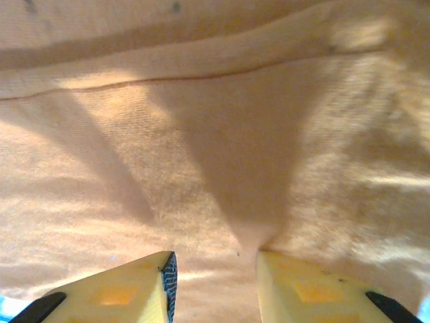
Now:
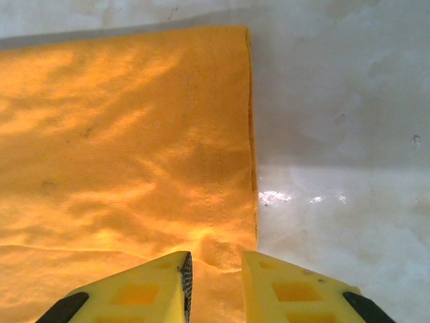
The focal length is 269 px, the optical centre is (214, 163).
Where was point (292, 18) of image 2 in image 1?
out of view
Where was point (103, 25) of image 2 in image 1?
out of view
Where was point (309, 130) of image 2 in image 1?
out of view
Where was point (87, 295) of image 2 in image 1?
on the gripper
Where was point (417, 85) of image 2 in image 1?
out of view
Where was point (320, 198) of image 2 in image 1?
out of view
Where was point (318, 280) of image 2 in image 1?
on the gripper
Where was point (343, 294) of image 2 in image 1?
on the gripper
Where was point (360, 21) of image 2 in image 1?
out of view
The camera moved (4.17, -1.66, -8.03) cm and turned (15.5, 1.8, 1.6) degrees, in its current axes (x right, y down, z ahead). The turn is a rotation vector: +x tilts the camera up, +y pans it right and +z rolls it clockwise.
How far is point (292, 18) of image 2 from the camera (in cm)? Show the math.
In image 1: out of view, so can't triangulate
Estimated depth ≈ 10.4 cm
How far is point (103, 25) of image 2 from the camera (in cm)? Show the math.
In image 1: out of view, so can't triangulate
Estimated depth ≈ 11.7 cm
